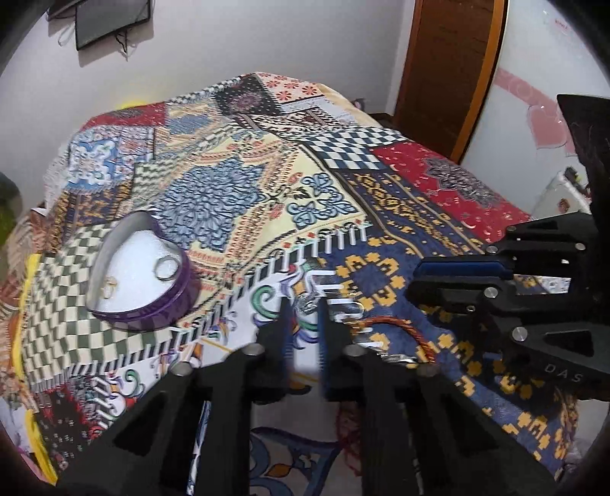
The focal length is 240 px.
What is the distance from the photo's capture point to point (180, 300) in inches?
5.76

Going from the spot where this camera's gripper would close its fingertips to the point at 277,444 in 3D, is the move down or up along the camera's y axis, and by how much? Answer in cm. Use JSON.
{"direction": "down", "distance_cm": 5.5}

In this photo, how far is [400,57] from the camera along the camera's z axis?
1413 mm

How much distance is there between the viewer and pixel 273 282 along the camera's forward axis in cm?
13.3

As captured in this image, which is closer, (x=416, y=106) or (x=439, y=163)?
(x=439, y=163)

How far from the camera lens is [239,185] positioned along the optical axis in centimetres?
22.3

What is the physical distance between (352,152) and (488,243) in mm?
175

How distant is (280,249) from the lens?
0.485 ft

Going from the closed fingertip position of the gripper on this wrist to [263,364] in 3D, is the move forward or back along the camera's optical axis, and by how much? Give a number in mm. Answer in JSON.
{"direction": "back", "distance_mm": 57}

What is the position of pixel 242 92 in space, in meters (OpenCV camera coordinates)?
(-0.178, -0.433, 0.543)

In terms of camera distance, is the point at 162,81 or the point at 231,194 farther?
the point at 162,81

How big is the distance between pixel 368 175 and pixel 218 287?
7.00 inches

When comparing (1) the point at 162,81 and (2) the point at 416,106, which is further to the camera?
(2) the point at 416,106

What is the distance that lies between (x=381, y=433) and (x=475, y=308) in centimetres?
7.6

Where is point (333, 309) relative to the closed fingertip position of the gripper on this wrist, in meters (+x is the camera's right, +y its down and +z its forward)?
(0.015, 0.000, -0.007)

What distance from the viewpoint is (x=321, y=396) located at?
3.64 inches

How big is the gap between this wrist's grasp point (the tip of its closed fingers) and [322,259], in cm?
3.1

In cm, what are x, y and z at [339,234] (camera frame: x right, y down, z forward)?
(2.3, -0.7, 15.8)

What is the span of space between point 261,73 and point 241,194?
23.92 inches

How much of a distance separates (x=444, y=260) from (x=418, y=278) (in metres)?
0.020

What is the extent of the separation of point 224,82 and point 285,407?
772 millimetres

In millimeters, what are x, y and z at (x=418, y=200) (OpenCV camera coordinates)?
(113, -45, 213)

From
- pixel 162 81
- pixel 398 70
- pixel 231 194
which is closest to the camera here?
pixel 231 194

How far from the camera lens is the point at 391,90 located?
5.606ft

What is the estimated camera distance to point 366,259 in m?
0.147

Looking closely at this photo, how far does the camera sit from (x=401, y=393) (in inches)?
2.37

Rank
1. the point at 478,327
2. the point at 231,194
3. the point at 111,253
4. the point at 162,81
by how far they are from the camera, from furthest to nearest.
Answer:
the point at 162,81 → the point at 231,194 → the point at 111,253 → the point at 478,327
